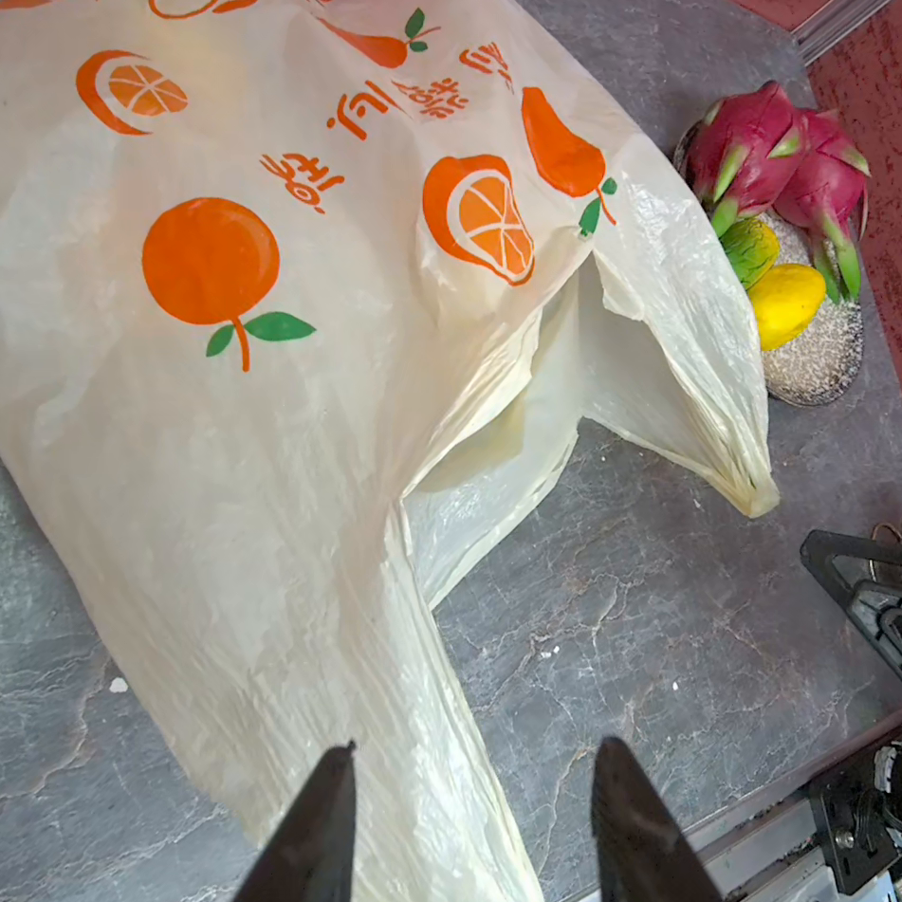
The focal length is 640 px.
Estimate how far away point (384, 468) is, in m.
0.197
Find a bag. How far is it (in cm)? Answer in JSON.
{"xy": [245, 199], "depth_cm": 22.1}
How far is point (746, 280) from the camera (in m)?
0.514
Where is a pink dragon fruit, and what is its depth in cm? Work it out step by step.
Pixel: (744, 152)
Edges: (717, 104), (776, 198)
Apparent size = sqrt((776 - 717)**2 + (198 - 104)**2) = 111 px
True size ~ 8.9 cm
Distance = focal length * true size / apparent size = 640 * 8.9 / 111 = 51.3 cm
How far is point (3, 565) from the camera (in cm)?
25.4
